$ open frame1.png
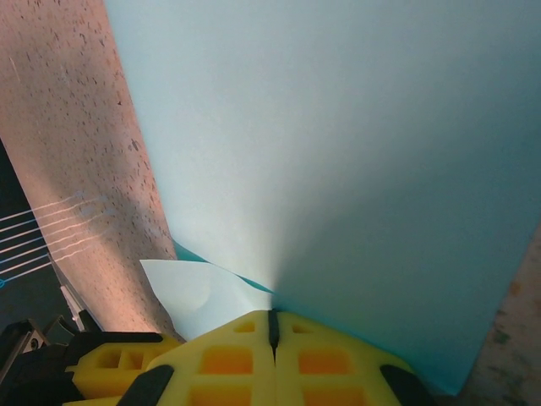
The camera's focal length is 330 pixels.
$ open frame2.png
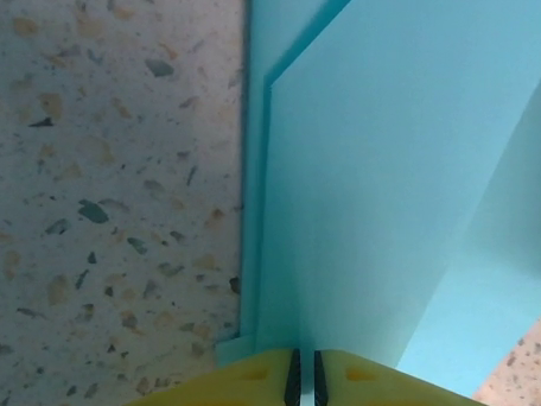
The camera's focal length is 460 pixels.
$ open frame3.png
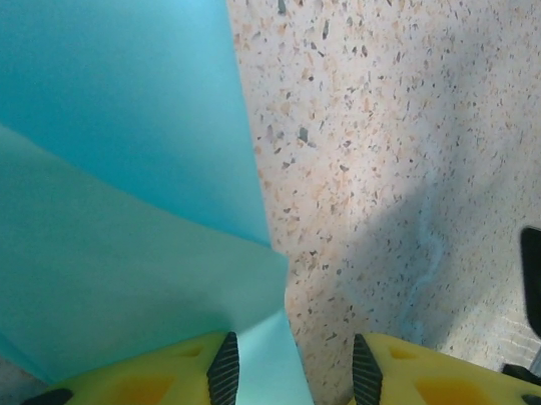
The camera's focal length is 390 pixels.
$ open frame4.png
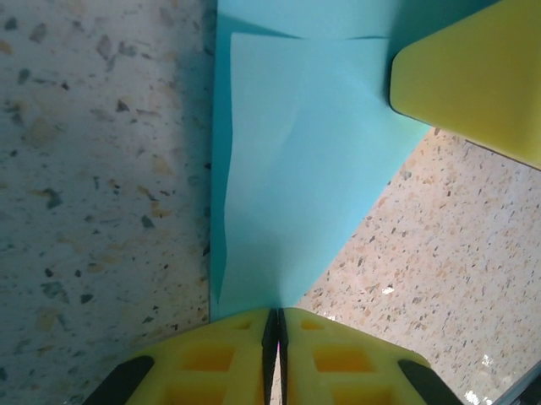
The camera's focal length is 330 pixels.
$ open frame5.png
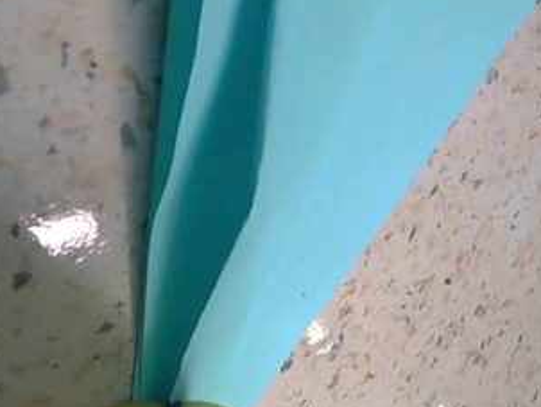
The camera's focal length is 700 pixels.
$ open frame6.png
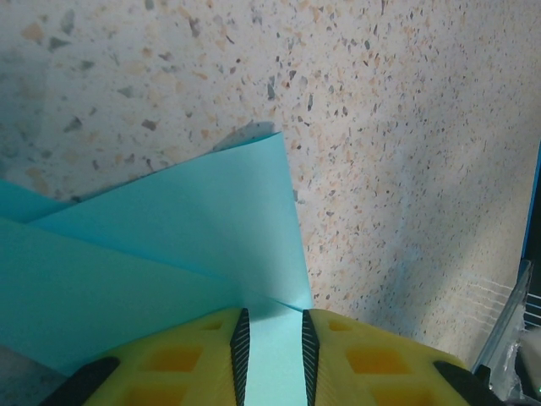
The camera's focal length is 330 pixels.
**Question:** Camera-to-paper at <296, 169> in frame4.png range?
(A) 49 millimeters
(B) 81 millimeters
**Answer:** (B) 81 millimeters

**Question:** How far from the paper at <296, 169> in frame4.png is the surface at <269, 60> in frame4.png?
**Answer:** 25 millimeters

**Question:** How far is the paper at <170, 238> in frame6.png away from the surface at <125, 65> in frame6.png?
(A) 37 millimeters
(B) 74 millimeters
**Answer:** (A) 37 millimeters

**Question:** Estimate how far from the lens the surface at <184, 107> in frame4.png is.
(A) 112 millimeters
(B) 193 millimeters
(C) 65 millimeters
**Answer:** (C) 65 millimeters

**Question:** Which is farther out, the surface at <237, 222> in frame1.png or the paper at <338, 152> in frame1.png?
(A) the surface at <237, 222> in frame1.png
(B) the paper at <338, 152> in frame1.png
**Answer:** (A) the surface at <237, 222> in frame1.png

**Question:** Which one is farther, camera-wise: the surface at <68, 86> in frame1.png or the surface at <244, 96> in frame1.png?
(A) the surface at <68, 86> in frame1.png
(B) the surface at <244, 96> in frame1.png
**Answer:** (A) the surface at <68, 86> in frame1.png

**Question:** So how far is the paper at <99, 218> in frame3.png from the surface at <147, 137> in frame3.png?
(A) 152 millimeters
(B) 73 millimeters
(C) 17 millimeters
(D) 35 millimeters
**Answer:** (C) 17 millimeters

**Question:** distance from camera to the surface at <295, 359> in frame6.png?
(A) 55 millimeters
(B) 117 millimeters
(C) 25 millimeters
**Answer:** (B) 117 millimeters

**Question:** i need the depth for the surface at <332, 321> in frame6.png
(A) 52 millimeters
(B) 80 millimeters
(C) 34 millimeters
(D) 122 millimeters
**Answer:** (B) 80 millimeters

